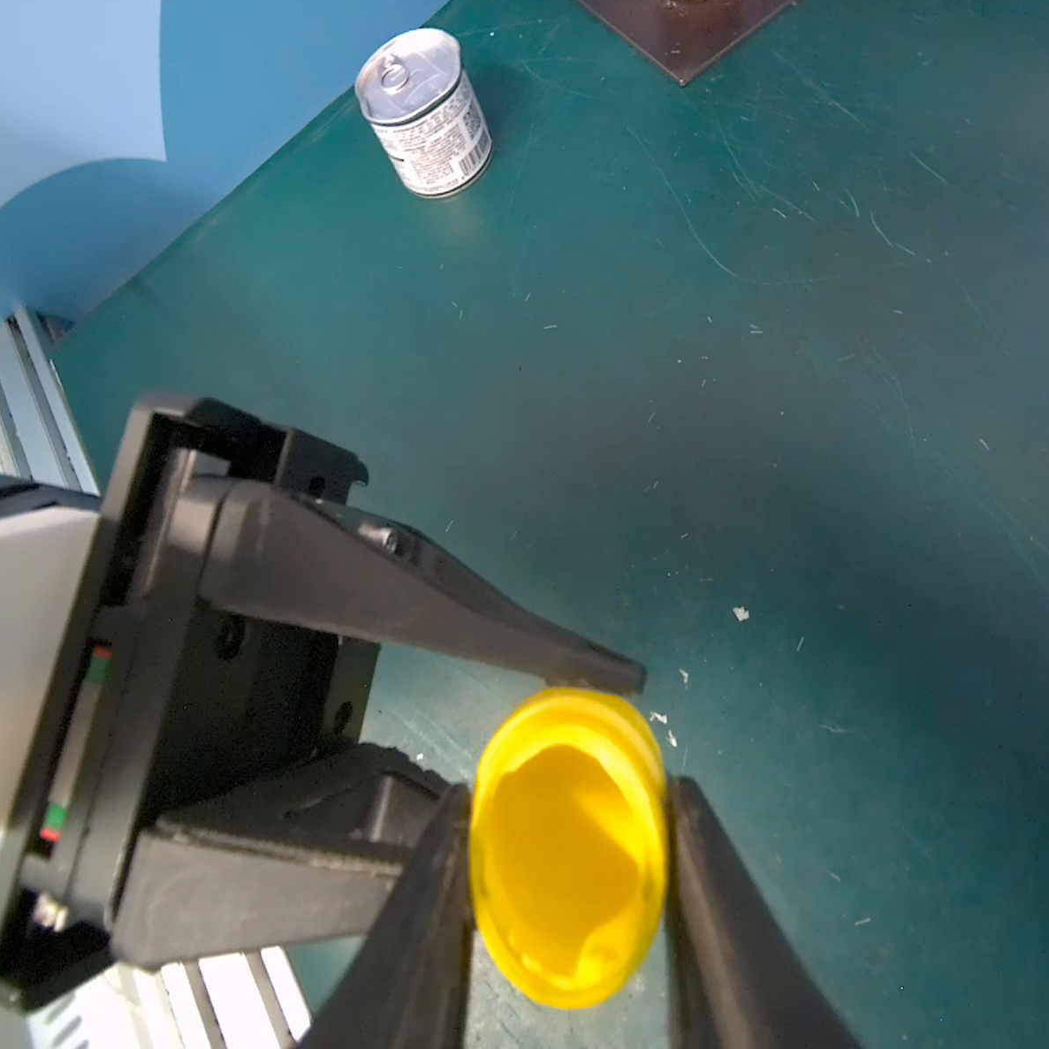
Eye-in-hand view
[INFO] width of the tin can at (426, 113) in scene: 70 mm
[INFO] the tin can at (426, 113) camera distance: 379 mm
